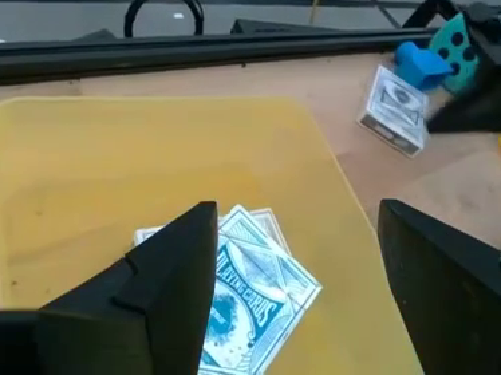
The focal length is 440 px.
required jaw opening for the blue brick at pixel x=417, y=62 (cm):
6.5
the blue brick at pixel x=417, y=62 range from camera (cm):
48.9
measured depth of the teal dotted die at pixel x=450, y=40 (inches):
20.8
